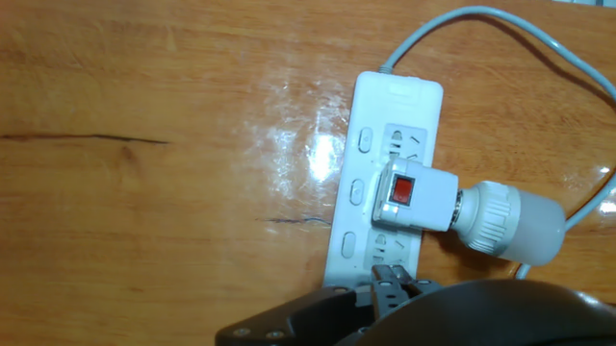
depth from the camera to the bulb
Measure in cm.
About 27.6 centimetres.
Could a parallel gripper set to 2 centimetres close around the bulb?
No
